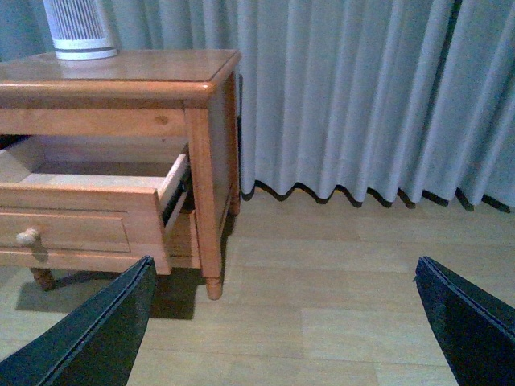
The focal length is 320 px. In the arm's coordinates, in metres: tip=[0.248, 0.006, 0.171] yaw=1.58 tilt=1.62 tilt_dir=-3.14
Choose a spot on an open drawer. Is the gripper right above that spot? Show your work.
Open drawer: pixel (80, 229)
Spot straight below the gripper: below the image
Error right in the image ~ -0.248 m
Error up in the image ~ 0.278 m
Image right, in the arm's axes = (cos(yaw), sin(yaw)) = (cos(1.58), sin(1.58)) = (-0.009, 1.000)
Image up, in the arm's axes = (-sin(yaw), cos(yaw)) = (-1.000, -0.009)
Move = error right * image right + error up * image up = -0.248 * (-0.009, 1.000) + 0.278 * (-1.000, -0.009) = (-0.276, -0.251) m
New position = tip + move = (0.248, 0.006) + (-0.276, -0.251) = (-0.028, -0.245) m
Length of the move = sqrt((-0.276)**2 + (-0.251)**2) = 0.373 m
Lined up (within 0.02 m)? 0.373 >= 0.02, so no
